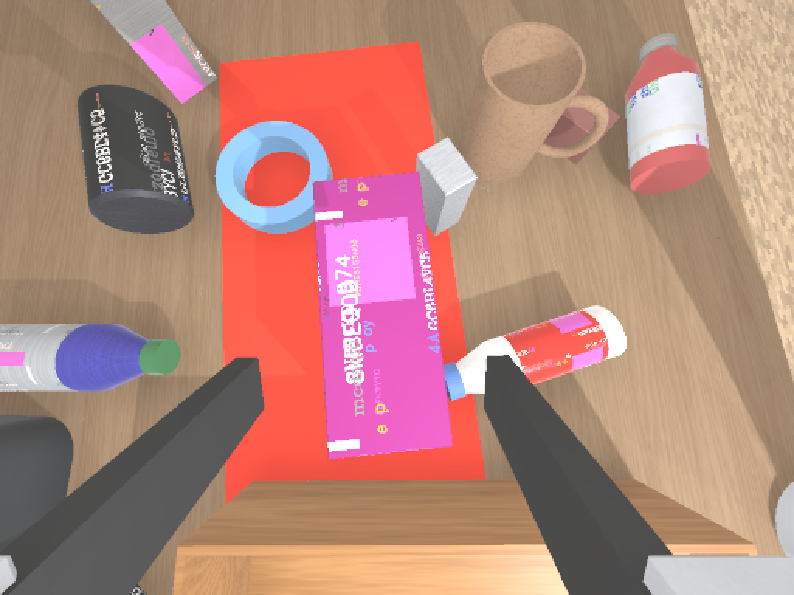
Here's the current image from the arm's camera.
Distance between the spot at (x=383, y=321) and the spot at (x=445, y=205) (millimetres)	112 mm
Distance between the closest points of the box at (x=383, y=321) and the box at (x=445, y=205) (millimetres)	10 mm
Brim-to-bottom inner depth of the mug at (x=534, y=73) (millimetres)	98 mm
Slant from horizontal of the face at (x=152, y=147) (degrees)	54 deg
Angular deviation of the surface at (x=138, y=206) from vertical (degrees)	0 deg
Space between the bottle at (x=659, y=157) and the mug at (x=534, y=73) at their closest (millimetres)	54 mm
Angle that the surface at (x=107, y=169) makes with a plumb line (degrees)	88 deg
